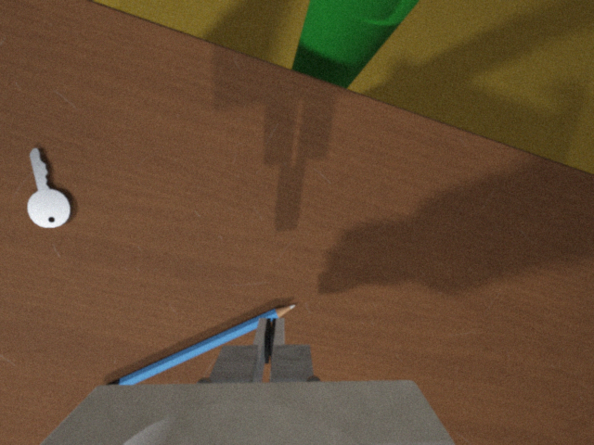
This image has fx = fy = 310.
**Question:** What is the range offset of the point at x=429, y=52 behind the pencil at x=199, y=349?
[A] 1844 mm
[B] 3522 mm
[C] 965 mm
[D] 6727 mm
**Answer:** [C]

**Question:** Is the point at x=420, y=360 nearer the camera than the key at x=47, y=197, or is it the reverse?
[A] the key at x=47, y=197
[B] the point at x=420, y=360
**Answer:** [A]

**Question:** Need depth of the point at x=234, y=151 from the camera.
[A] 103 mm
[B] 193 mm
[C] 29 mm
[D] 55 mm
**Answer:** [B]

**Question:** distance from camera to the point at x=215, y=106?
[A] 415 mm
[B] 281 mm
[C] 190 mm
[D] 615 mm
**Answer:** [C]

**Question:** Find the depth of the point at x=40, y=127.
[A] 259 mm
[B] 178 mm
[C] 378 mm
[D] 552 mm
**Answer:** [B]

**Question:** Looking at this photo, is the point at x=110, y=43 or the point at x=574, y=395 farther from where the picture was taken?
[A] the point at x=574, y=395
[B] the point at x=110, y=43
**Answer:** [A]

